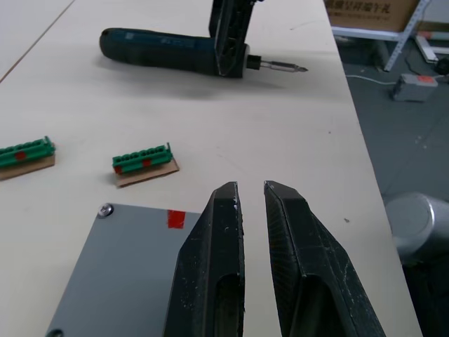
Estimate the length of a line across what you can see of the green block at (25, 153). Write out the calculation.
True span ≈ 1.5 cm
Edges: (23, 143), (28, 160)
Apparent span = √((28 − 23)² + (160 − 143)²) = 18 px
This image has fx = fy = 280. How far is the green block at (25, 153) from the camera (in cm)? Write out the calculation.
Depth = focal length × true span ÷ apparent span = 280 × 1.5 ÷ 18 = 23.3 cm
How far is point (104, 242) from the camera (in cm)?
13.9
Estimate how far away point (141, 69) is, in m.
0.33
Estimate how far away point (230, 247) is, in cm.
6.2
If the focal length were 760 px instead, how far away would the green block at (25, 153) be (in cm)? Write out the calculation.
Depth = focal length × true span ÷ apparent span = 760 × 1.5 ÷ 18 = 63.3 cm
